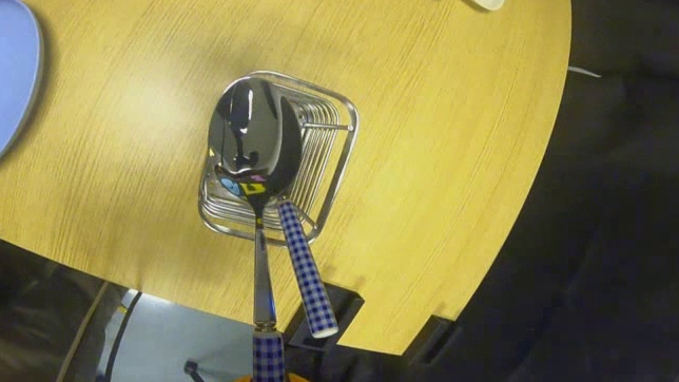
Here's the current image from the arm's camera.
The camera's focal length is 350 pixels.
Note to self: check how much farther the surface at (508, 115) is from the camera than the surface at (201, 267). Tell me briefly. In this image, the surface at (508, 115) is behind the surface at (201, 267) by roughly 90 millimetres.
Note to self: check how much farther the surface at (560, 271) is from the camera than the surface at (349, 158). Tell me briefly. In this image, the surface at (560, 271) is behind the surface at (349, 158) by roughly 204 millimetres.
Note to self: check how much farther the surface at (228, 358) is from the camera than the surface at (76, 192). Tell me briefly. In this image, the surface at (228, 358) is behind the surface at (76, 192) by roughly 758 millimetres.
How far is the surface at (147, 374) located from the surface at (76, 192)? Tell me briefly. Between the surface at (147, 374) and the surface at (76, 192), the distance is 1031 millimetres.
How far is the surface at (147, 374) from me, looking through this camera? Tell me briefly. The surface at (147, 374) appears at a camera distance of 861 millimetres.
